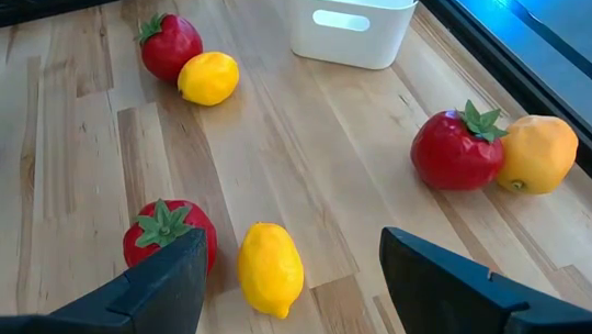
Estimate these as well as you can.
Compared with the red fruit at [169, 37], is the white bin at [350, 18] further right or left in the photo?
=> Right
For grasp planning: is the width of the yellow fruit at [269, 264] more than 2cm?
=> Yes
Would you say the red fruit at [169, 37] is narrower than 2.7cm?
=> No
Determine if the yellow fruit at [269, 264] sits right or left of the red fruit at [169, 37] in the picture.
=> Right
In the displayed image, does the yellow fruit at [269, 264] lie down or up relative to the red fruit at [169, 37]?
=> Down
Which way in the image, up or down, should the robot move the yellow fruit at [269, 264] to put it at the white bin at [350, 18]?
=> Up
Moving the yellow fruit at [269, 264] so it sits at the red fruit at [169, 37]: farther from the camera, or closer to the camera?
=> Farther
